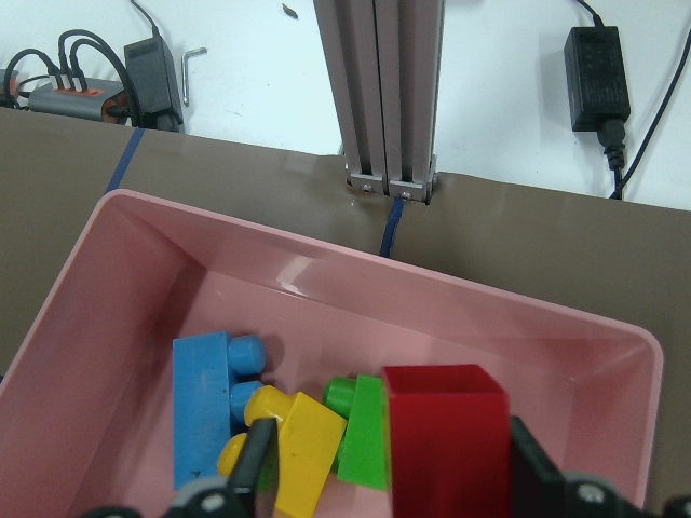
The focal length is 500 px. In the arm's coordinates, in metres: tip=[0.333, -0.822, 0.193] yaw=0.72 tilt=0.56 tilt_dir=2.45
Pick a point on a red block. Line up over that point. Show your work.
Red block: pixel (445, 426)
Where the gripper would land: (384, 439)
Error right in the picture ≈ 0.018 m
Error up in the picture ≈ 0.001 m
Picture right, in the arm's axes = (cos(yaw), sin(yaw)) = (cos(0.72), sin(0.72)) = (0.752, 0.659)
Picture up, in the arm's axes = (-sin(yaw), cos(yaw)) = (-0.659, 0.752)
Move = error right * picture right + error up * picture up = 0.018 * (0.752, 0.659) + 0.001 * (-0.659, 0.752) = (0.013, 0.013) m
Goal = tip + move = (0.333, -0.822) + (0.013, 0.013) = (0.346, -0.809) m
Distance to move = sqrt(0.013^2 + 0.013^2) = 0.018 m
Lined up to begin with (within 0.02 m)? 0.018 < 0.02, so yes
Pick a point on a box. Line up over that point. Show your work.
Box: pixel (140, 254)
Where the gripper would land: (384, 439)
Error right in the picture ≈ -0.169 m
Error up in the picture ≈ 0.141 m
Picture right, in the arm's axes = (cos(yaw), sin(yaw)) = (cos(0.72), sin(0.72)) = (0.752, 0.659)
Picture up, in the arm's axes = (-sin(yaw), cos(yaw)) = (-0.659, 0.752)
Move = error right * picture right + error up * picture up = -0.169 * (0.752, 0.659) + 0.141 * (-0.659, 0.752) = (-0.220, -0.005) m
Goal = tip + move = (0.333, -0.822) + (-0.220, -0.005) = (0.113, -0.827) m
Distance to move = sqrt((-0.220)^2 + (-0.005)^2) = 0.220 m
Lined up to begin with (within 0.02 m)? 0.220 >= 0.02, so no
